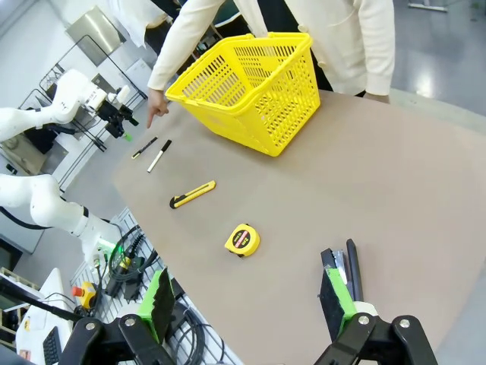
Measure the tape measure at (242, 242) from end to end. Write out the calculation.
Actual size: about 5.6 cm
Endpoints: (236, 253), (252, 228)
Apparent size = sqrt((252 - 236)^2 + (253 - 228)^2) = 30 px
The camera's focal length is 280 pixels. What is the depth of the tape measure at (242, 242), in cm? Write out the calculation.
Depth = focal length * actual size / apparent size = 280 * 5.6 / 30 = 52.3 cm
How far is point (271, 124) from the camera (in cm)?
56.1
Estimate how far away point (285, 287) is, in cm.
44.5
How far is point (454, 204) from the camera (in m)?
0.36
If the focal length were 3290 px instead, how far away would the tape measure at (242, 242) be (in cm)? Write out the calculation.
Depth = focal length * actual size / apparent size = 3290 * 5.6 / 30 = 614.1 cm
